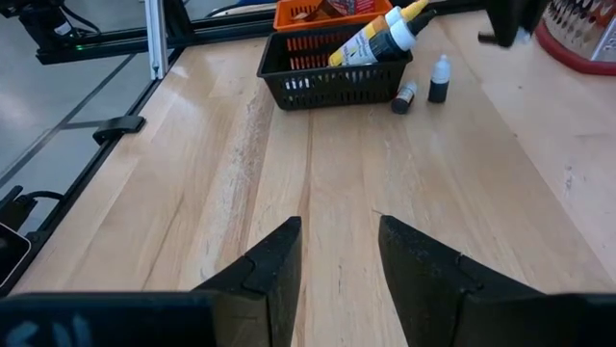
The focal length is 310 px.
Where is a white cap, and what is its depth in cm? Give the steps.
Location: (402, 37)
Endpoints: (395, 23), (410, 48)
Span in the image = sqrt((410 - 395)^2 + (48 - 23)^2) = 29 px
Physical span: about 2.6 cm
Depth = focal length * physical span / span in the image = 310 * 2.6 / 29 = 27.8 cm
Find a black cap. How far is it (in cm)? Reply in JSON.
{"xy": [422, 19], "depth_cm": 28.6}
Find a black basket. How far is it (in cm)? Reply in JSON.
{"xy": [306, 85], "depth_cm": 33.1}
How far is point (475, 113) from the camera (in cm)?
31.9
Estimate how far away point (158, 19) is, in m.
0.484
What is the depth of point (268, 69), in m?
0.347
